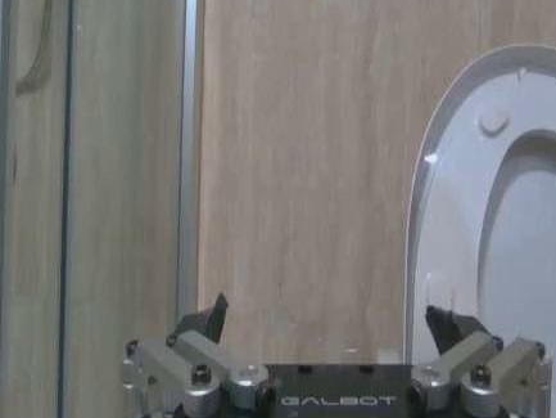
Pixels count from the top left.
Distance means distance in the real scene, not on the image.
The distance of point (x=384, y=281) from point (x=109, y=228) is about 511 millimeters.
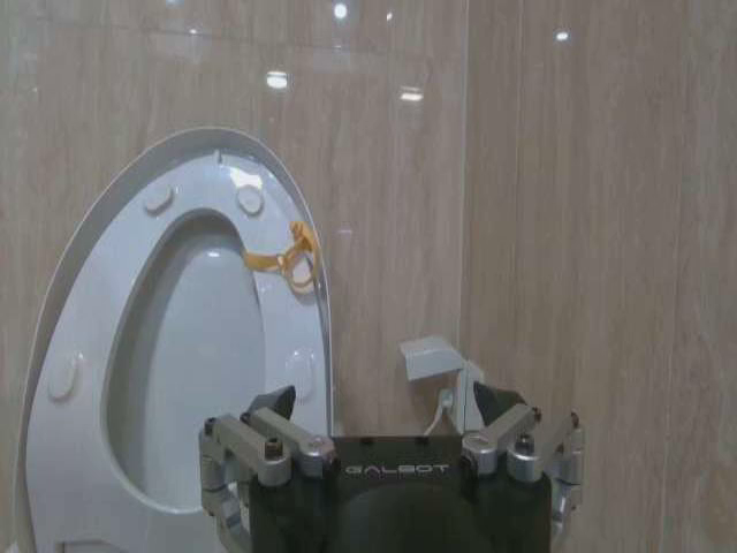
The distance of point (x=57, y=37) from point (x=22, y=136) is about 171 millimeters.
